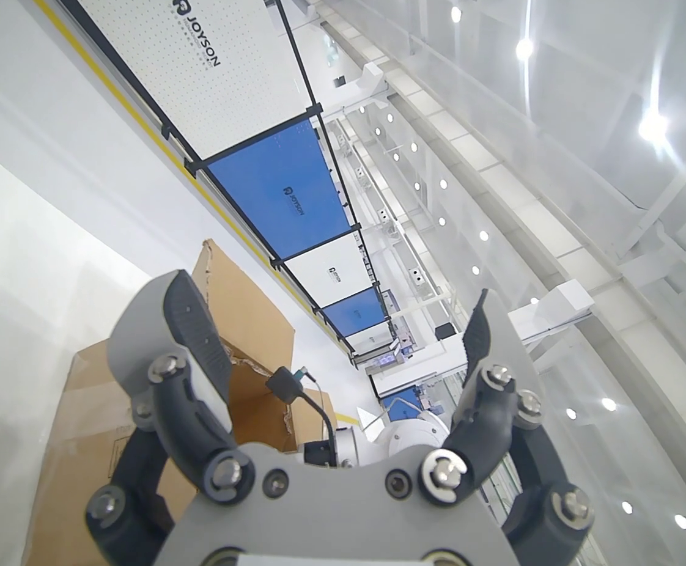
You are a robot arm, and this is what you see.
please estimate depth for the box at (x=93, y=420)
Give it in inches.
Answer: 11.2 in.
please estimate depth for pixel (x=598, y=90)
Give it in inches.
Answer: 216.9 in.
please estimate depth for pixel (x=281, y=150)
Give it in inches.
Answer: 95.9 in.
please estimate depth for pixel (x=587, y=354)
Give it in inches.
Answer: 282.1 in.
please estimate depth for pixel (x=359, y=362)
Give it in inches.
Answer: 270.3 in.
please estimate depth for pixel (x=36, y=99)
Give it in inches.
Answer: 44.4 in.
